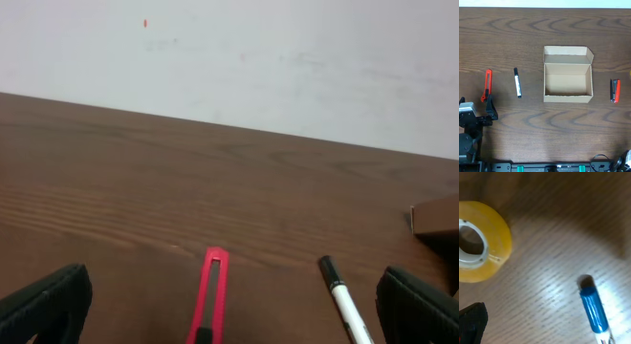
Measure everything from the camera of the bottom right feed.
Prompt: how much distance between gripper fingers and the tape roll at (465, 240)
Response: roughly 8.9 centimeters

